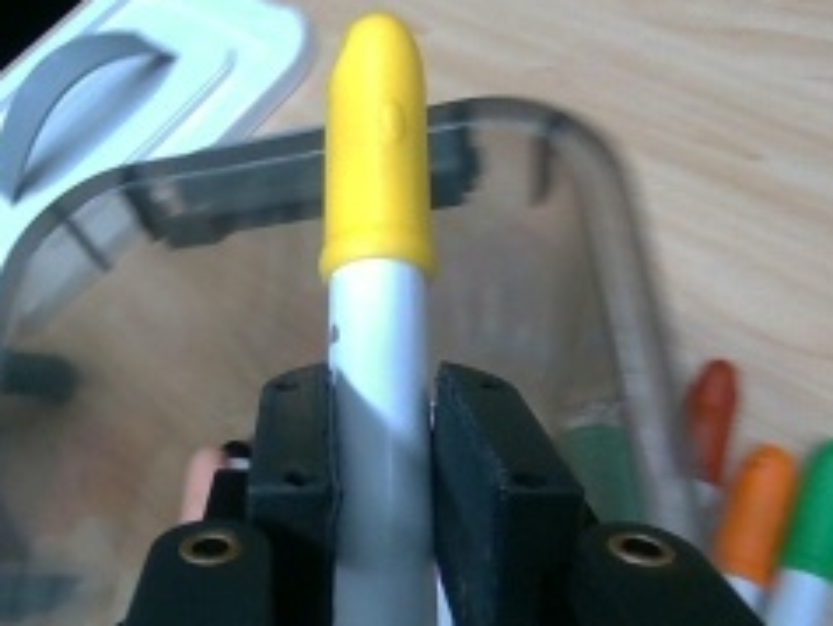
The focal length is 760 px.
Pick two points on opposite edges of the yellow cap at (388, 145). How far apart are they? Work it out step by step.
Real span ≈ 1.7 cm
Endpoints: (326, 147), (424, 144)
Span in pixels = √((424 − 326)² + (147 − 144)²) = 98 px
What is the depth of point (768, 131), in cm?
30.9
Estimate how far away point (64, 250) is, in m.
0.218
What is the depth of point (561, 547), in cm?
7.5
